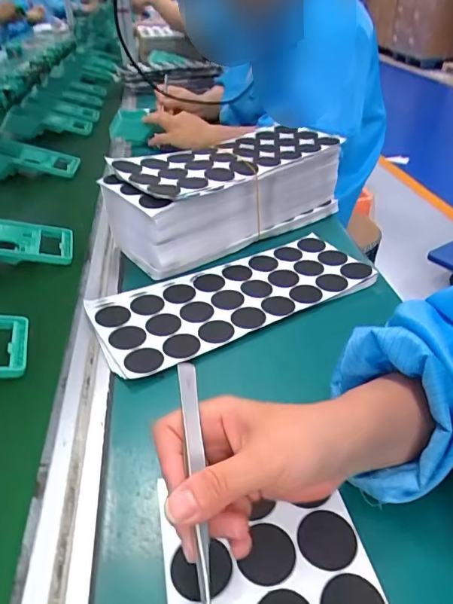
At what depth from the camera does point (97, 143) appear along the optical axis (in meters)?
1.012

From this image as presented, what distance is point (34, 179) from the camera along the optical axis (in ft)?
2.627

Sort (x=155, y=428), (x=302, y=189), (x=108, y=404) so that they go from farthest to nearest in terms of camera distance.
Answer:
(x=302, y=189) → (x=108, y=404) → (x=155, y=428)

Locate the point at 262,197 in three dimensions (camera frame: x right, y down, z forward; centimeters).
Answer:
(4.4, -12.8, 54.5)

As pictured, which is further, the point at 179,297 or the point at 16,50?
the point at 16,50

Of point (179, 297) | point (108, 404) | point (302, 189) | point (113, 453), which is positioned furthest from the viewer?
point (302, 189)

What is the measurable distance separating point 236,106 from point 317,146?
423mm

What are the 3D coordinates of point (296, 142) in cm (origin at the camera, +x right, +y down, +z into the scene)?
(9.7, -22.1, 61.5)

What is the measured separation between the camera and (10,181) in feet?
2.589

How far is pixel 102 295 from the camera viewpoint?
48.4 centimetres

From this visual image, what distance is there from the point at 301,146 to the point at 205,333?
1.054ft

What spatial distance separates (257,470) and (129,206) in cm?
33.9

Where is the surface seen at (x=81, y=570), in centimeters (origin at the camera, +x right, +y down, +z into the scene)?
(-8.5, 15.8, 26.0)

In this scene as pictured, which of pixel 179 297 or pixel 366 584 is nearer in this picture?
pixel 366 584

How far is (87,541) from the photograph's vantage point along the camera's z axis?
0.273m

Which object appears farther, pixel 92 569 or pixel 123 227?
pixel 123 227

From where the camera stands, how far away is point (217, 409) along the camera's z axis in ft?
0.830

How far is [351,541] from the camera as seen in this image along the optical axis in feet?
0.863

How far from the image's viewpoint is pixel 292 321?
0.450m

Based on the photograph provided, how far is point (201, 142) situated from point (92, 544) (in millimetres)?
802

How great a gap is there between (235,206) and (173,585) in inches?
15.41

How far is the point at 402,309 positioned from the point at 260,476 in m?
0.194

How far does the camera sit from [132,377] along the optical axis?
37.3 cm
